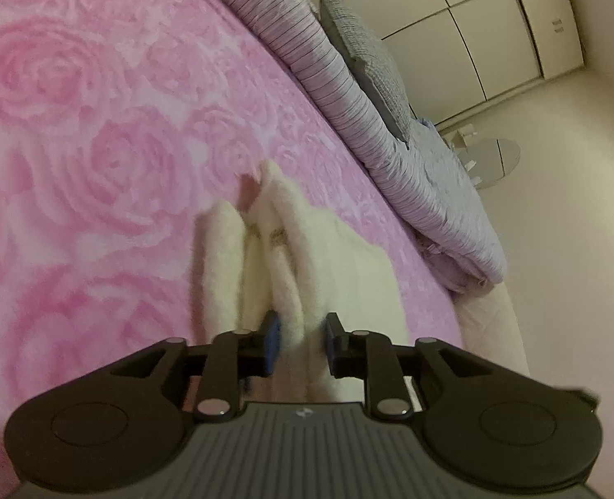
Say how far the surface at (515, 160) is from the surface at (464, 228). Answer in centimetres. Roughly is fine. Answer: Roughly 120 centimetres
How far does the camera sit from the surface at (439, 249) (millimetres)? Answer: Roughly 977 millimetres
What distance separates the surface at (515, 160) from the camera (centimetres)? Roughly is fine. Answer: Roughly 161 centimetres
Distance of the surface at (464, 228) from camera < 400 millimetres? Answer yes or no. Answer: No
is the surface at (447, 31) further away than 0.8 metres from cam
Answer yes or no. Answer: Yes
